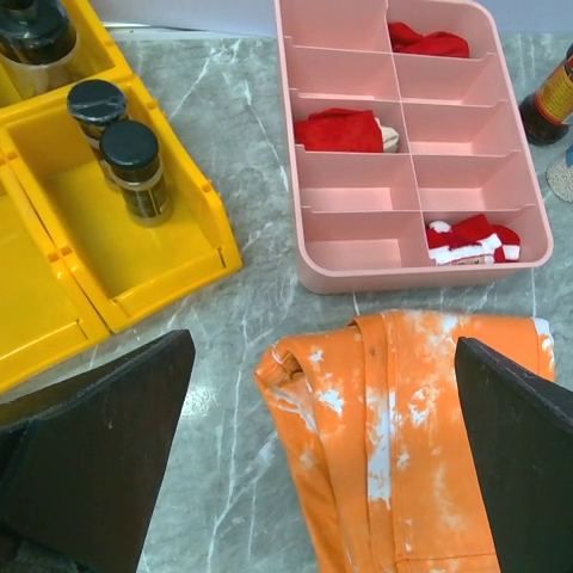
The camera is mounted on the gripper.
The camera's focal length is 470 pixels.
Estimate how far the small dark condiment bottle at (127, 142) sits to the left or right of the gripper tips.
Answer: 155 mm left
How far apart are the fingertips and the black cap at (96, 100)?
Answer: Approximately 307 mm
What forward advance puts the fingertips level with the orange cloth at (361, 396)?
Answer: Approximately 96 mm
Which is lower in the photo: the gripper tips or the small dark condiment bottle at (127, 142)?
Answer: The gripper tips
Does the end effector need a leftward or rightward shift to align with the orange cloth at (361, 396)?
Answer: Right
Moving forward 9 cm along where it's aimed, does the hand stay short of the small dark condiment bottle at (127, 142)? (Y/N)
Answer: Y
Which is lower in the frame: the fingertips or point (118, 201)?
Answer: The fingertips
